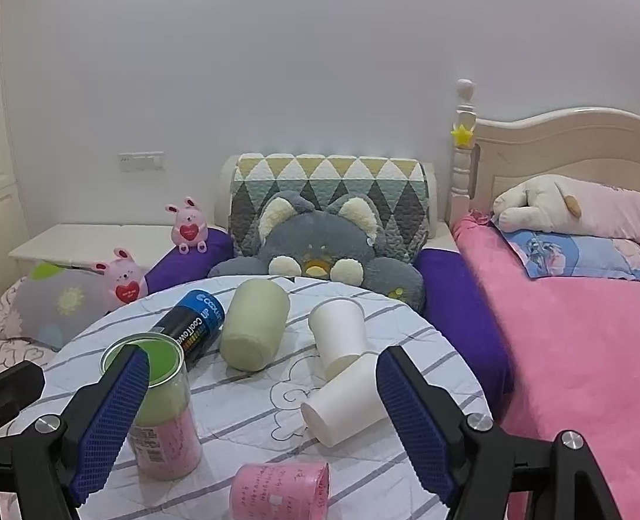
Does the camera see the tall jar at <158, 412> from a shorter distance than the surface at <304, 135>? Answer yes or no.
yes
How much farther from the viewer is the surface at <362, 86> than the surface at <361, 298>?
approx. 58.2 cm
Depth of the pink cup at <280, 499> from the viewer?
approx. 21.4 cm
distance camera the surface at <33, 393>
approx. 10.5 cm
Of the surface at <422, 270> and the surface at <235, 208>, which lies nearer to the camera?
the surface at <422, 270>
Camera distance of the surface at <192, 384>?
approx. 38.1 cm
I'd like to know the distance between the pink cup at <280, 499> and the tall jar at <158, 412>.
approx. 10.9 cm
